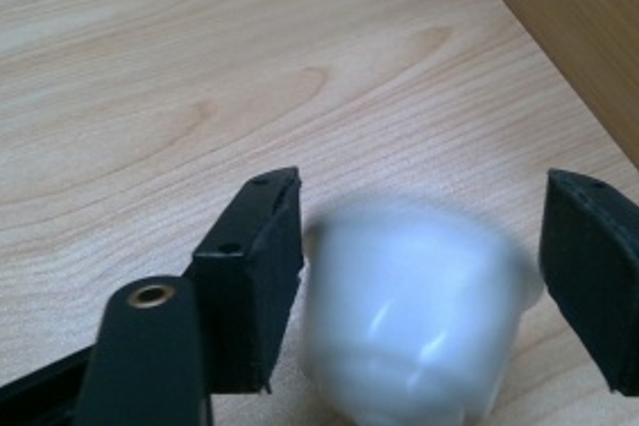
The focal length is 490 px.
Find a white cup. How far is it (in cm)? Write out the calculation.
Position in the image: (424, 286)
Opposite edges: (308, 277), (506, 363)
Size in the image = √((506 − 308)² + (363 − 277)²) = 216 px
True size ≈ 3.4 cm
Depth = focal length × true size ÷ size in the image = 490 × 3.4 ÷ 216 = 7.7 cm
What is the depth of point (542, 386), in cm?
12.6
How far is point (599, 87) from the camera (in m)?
0.162
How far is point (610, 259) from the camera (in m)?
0.068
